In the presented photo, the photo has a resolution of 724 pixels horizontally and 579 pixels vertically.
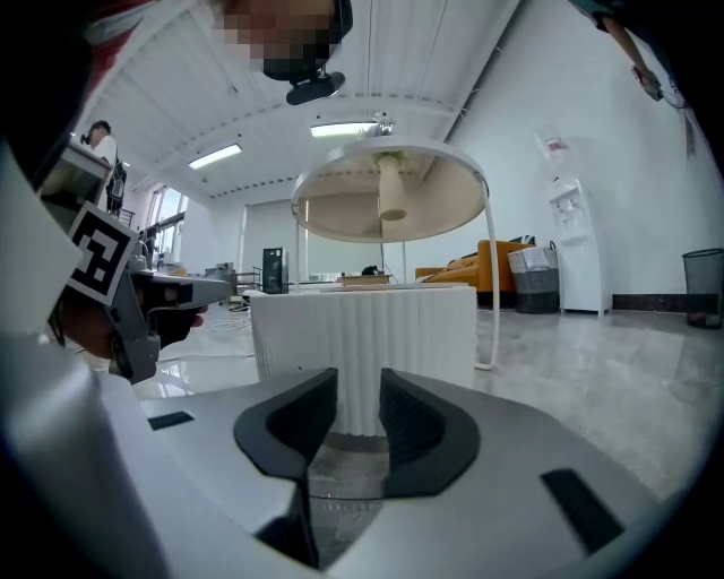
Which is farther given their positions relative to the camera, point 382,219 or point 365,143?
point 382,219

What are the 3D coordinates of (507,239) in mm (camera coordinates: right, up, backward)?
(1552, 520, -1466)

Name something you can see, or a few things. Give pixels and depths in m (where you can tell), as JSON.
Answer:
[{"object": "orange sofa", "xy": [488, 271], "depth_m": 1.106}, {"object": "water dispenser", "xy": [576, 243]}]

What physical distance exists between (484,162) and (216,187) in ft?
17.692

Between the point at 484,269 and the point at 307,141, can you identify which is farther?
the point at 307,141

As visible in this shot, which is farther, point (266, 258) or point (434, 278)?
point (266, 258)

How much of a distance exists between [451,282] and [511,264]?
65.8 centimetres

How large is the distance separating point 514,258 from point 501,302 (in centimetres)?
41.1

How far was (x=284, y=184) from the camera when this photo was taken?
3.533m

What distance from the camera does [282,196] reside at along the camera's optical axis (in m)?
3.552

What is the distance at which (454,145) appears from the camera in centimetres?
206.0

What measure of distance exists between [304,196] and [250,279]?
380.9cm

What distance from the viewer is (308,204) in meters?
0.438

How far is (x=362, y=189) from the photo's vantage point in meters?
0.401

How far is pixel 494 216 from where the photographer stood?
1.601 meters

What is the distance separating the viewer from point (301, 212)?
46.8 centimetres

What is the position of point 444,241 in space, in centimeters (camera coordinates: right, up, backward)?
(149.9, 84.9, -289.9)

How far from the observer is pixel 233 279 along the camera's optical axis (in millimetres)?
3311
